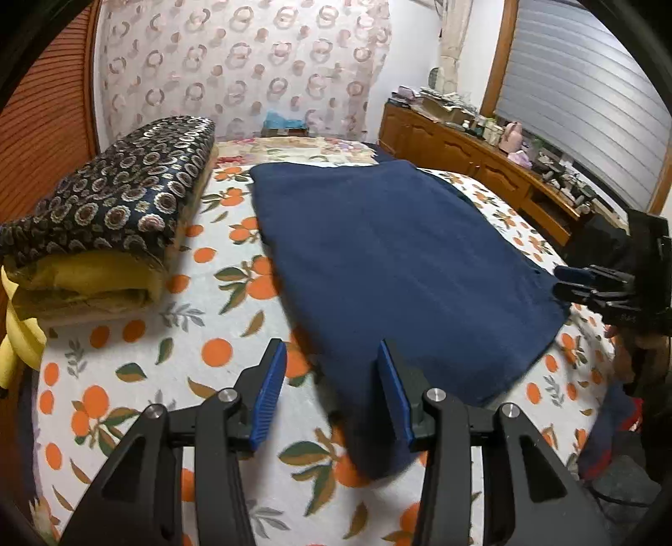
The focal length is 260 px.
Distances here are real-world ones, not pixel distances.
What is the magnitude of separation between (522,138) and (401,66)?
1.234 meters

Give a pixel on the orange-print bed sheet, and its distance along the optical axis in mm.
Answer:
[138, 378], 121 mm

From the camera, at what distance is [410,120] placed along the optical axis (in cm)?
170.7

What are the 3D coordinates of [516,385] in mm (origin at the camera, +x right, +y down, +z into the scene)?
(147, 85, 157)

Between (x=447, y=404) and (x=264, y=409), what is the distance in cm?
6.0

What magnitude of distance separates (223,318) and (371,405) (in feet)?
0.368

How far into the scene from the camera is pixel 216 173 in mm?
315

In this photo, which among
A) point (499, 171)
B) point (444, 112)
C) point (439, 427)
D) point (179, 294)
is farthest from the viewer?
point (444, 112)

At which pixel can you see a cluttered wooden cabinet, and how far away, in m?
(461, 146), 1.335 m

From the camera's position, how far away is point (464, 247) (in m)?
0.233

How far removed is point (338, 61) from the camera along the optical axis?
1.482m

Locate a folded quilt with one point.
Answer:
(104, 218)

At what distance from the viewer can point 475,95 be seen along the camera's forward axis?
141.7cm

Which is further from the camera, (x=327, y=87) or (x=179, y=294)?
(x=327, y=87)

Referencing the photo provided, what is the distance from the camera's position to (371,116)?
195.5 cm

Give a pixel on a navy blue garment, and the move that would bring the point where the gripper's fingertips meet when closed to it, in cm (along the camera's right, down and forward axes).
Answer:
[398,260], offset (5.3, -5.1, 7.5)

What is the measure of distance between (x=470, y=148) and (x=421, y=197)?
1.421 metres

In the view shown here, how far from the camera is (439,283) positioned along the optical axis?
7.54 inches

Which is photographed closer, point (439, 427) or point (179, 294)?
point (439, 427)

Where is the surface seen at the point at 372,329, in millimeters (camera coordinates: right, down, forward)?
(24, 30, 157)

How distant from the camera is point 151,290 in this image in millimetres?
138
